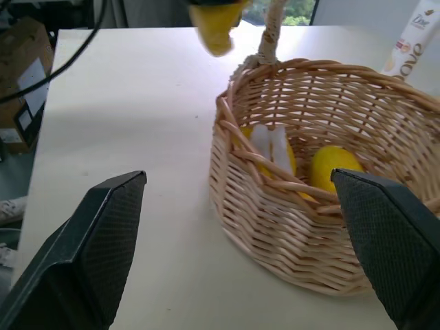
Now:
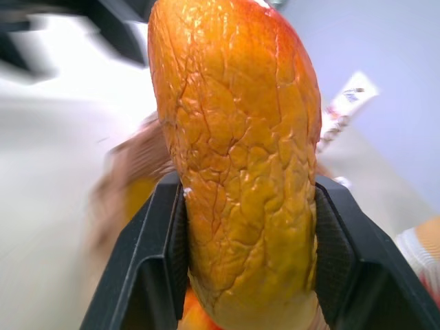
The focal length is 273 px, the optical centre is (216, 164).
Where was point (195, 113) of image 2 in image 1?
out of view
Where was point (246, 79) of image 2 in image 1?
out of view
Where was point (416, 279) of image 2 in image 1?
on the gripper
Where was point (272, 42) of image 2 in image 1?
out of view
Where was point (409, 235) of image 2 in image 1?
out of view
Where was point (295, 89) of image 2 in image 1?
out of view
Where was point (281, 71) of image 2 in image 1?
out of view
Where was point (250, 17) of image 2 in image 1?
out of view
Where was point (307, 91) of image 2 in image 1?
out of view
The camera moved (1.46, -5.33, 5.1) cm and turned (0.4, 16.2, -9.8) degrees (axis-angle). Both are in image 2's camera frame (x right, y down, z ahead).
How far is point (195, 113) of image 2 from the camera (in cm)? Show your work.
Match in image 1: out of view, so can't triangulate
Estimated depth ≈ 6.5 cm
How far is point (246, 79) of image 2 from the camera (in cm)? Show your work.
Match in image 1: out of view, so can't triangulate
Estimated depth ≈ 6.2 cm
